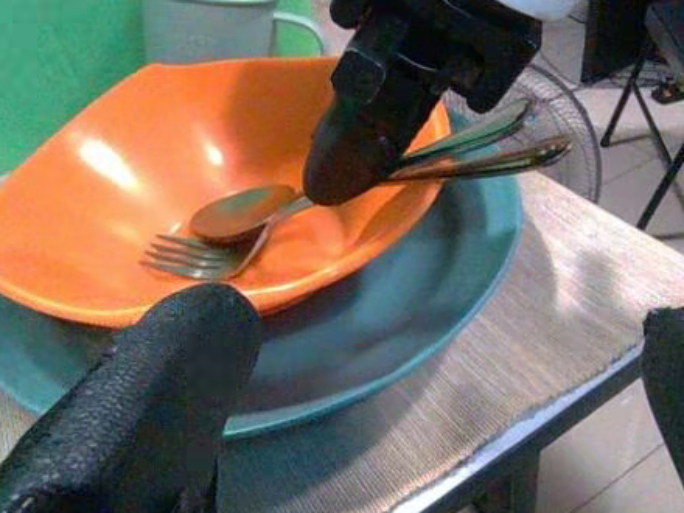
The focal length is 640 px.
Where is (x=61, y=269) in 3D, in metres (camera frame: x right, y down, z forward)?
(-0.107, 0.005, 0.251)

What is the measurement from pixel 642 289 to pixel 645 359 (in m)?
0.177

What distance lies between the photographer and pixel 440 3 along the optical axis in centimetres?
14.9

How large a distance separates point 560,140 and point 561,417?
0.098 metres

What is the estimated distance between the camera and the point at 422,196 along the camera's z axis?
222mm

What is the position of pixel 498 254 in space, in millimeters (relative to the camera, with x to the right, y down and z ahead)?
(60, -1, 240)

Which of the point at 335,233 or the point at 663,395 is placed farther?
the point at 335,233

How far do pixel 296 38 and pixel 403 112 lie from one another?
0.976 ft

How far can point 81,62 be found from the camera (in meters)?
0.394

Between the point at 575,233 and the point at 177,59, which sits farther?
the point at 177,59

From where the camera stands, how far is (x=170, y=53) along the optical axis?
358 millimetres

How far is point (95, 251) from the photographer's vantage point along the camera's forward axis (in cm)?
27.3

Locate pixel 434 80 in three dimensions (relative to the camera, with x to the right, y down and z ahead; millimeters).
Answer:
(25, -47, 168)

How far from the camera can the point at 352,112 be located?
0.184 meters

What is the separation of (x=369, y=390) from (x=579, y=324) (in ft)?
0.323

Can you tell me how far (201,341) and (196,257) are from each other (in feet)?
0.691

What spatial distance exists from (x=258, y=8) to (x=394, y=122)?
0.191 meters

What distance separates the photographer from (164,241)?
29.5 cm

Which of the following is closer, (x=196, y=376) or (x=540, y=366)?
(x=196, y=376)

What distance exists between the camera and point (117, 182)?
297 mm

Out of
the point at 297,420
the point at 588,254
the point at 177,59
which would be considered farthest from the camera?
the point at 177,59

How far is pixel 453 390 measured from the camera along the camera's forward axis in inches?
9.09

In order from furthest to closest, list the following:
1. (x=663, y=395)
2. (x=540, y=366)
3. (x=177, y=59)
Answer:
(x=177, y=59), (x=540, y=366), (x=663, y=395)
